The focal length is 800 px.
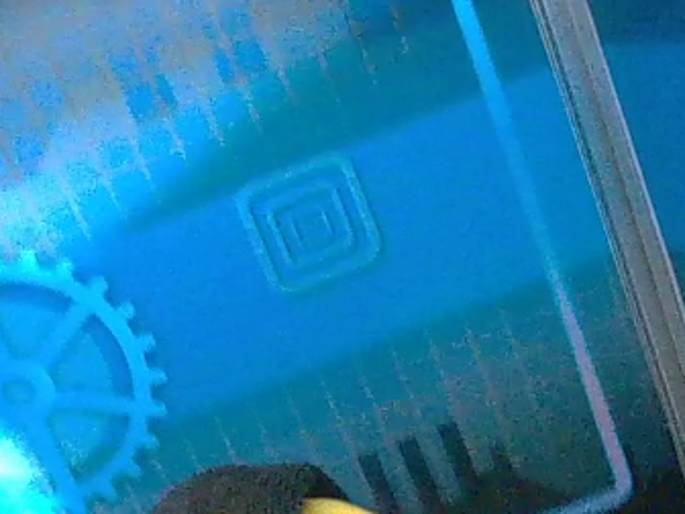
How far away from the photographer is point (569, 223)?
76.8 cm

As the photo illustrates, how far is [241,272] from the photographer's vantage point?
0.755 m

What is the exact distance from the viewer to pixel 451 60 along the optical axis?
0.722 meters

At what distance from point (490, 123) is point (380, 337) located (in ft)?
0.746

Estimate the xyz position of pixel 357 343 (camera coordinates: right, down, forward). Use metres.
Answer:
(0.014, 0.084, 0.782)

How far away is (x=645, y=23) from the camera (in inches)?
23.87

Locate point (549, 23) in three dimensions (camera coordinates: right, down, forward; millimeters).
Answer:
(181, -206, 712)

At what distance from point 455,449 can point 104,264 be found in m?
0.394

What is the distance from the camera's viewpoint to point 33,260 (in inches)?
28.89

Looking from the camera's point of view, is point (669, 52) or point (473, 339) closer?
point (669, 52)

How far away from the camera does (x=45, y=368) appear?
0.761 metres

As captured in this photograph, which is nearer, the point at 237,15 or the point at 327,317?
the point at 237,15

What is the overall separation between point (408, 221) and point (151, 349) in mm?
276

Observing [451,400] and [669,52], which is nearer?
[669,52]

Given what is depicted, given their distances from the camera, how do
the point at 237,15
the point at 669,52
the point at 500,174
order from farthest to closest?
the point at 500,174 > the point at 237,15 > the point at 669,52

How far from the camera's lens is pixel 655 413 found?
2.703 ft

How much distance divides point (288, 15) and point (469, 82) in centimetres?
17.4

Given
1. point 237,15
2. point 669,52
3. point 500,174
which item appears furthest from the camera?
point 500,174

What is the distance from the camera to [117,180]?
72.3cm

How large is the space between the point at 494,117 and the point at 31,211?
43.5 centimetres

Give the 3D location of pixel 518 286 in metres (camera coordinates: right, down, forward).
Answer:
(0.168, 0.028, 0.781)

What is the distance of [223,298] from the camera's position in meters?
0.760

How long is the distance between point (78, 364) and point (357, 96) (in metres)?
0.370
